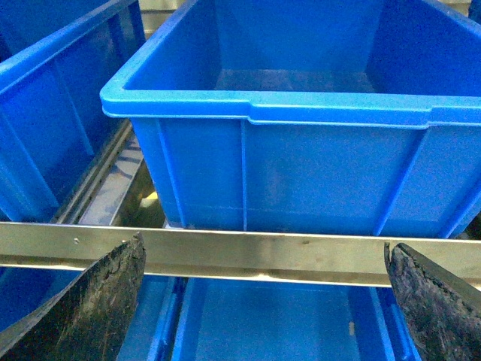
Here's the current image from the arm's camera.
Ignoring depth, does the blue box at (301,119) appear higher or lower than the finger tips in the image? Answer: The blue box at (301,119) is higher in the image.
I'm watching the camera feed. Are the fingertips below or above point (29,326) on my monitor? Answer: In the camera image, the fingertips are above point (29,326).
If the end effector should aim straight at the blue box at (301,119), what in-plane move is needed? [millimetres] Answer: I'd say 33 millimeters right and 5 millimeters up.
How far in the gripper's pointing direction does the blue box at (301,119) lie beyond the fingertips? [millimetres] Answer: It's 122 millimeters.
